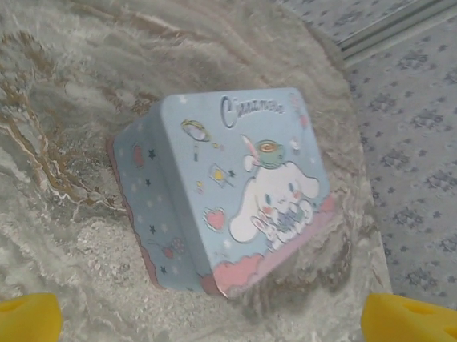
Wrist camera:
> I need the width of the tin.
Looks like 12.7 centimetres.
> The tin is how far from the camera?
Somewhere near 20.1 centimetres.
